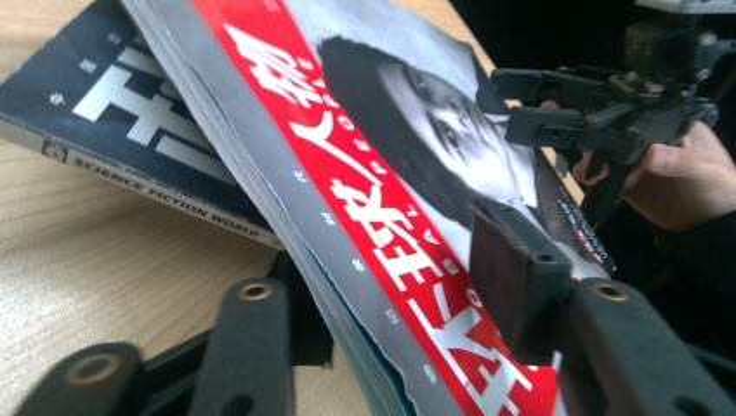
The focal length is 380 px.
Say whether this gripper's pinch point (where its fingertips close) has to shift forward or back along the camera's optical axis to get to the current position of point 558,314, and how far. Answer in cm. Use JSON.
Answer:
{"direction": "back", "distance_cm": 4.0}

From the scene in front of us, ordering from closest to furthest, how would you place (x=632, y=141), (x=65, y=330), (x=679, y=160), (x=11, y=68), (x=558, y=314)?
(x=558, y=314), (x=65, y=330), (x=11, y=68), (x=632, y=141), (x=679, y=160)

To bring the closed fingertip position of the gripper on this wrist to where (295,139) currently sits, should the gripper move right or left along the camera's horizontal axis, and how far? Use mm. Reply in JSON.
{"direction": "left", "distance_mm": 29}

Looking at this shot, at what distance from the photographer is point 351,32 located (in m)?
0.18

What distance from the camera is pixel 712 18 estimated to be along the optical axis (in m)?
0.22

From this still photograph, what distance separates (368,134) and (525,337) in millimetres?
92

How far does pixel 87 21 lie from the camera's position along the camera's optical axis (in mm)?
100

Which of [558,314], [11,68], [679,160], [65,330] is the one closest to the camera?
[558,314]

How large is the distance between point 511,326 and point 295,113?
3.15 inches

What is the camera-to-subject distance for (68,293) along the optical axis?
0.12 meters

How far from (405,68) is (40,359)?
0.19 meters

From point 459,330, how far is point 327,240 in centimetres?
5.0

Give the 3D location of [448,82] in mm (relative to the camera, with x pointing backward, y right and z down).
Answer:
(-226, 48, -76)

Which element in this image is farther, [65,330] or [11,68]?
[11,68]

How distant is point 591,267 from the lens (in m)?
0.21

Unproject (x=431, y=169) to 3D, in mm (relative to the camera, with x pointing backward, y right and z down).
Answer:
(-166, 27, -17)

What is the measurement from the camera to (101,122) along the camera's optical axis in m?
0.09

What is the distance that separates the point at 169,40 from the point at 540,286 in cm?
10.2

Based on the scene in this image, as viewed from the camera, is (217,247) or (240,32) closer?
(240,32)

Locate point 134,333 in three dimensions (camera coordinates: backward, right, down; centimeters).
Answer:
(-12.1, -7.6, 4.1)

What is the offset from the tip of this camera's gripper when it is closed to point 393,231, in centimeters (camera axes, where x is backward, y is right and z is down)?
(0.5, -0.3, -0.1)

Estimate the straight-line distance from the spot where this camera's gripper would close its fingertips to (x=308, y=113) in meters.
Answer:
0.05

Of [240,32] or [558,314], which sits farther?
[240,32]

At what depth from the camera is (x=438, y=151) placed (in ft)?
0.58

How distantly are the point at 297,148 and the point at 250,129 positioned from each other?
0.043ft

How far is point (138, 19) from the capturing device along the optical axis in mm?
101

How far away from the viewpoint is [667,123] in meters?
0.24
